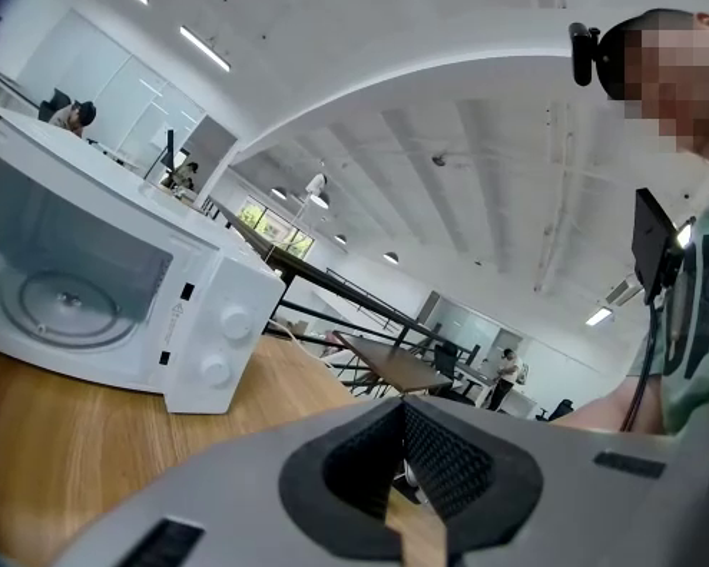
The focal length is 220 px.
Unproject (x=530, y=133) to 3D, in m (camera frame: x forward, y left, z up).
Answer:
(1.682, -1.923, 1.778)

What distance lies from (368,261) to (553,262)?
5292 mm

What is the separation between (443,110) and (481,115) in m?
0.557

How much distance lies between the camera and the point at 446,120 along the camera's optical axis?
2414mm

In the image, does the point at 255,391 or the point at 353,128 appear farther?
the point at 353,128

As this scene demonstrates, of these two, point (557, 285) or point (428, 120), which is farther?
point (557, 285)

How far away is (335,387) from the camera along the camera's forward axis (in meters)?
0.626

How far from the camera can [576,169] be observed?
1381 millimetres

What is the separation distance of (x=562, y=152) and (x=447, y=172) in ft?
7.239

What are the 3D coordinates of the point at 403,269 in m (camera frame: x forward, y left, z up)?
(6.685, -1.523, 0.435)

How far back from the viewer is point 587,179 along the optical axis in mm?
1445

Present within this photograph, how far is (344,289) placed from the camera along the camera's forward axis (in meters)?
1.341

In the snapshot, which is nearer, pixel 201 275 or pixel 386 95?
pixel 201 275

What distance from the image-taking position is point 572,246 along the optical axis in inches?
98.29

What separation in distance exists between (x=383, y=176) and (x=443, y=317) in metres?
4.302

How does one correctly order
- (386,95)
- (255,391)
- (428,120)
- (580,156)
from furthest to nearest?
(428,120)
(580,156)
(386,95)
(255,391)

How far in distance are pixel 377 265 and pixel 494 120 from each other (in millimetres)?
5373

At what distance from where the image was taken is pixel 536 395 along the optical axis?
364.5 centimetres

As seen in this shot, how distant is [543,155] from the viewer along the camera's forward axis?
70.02 inches

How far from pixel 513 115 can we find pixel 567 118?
28.27 inches

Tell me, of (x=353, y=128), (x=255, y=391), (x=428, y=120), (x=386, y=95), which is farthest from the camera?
(x=353, y=128)

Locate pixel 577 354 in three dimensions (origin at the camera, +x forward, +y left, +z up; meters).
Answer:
(3.294, -5.170, -1.699)

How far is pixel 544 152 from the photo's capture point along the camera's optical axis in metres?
1.727
